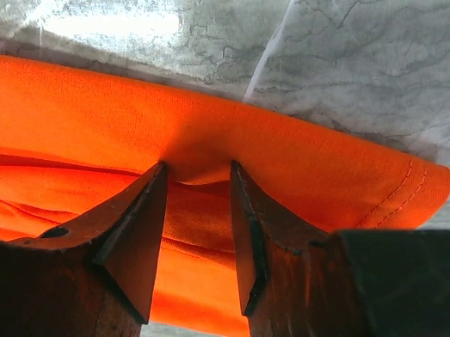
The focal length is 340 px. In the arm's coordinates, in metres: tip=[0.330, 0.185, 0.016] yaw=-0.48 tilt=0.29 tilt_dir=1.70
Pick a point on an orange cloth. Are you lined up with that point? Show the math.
Orange cloth: at (33, 141)
Going straight down, the gripper lands at: (197, 170)
Error right in the image ≈ -0.072 m
Error up in the image ≈ 0.012 m
Image right, in the arm's axes = (cos(yaw), sin(yaw)) = (cos(-0.48), sin(-0.48)) = (0.887, -0.462)
Image up, in the arm's axes = (-sin(yaw), cos(yaw)) = (0.462, 0.887)
Move = error right · image right + error up · image up = -0.072 · (0.887, -0.462) + 0.012 · (0.462, 0.887) = (-0.058, 0.044) m
Goal = tip + move = (0.330, 0.185) + (-0.058, 0.044) = (0.272, 0.229) m
Distance to move = √((-0.058)² + 0.044²) = 0.073 m
Lined up (within 0.02 m)? 0.073 ≥ 0.02, so no
